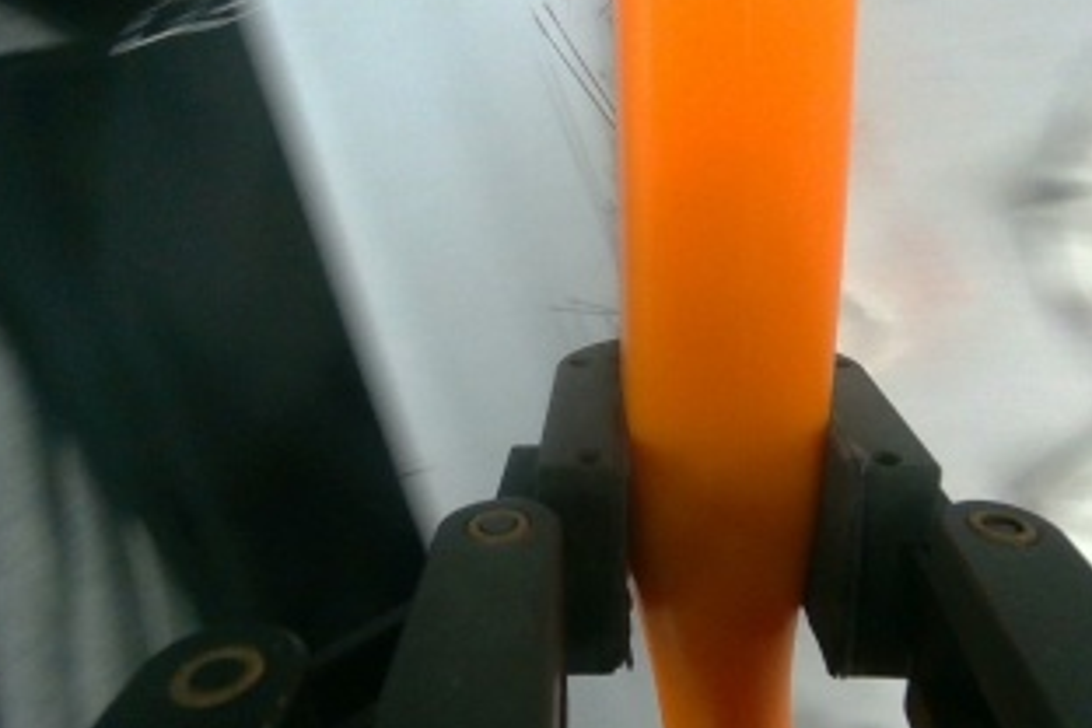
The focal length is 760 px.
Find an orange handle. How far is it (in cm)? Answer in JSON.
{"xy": [733, 8], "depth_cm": 6.9}
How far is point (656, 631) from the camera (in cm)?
9.2
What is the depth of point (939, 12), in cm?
13.3
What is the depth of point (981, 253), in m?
0.134
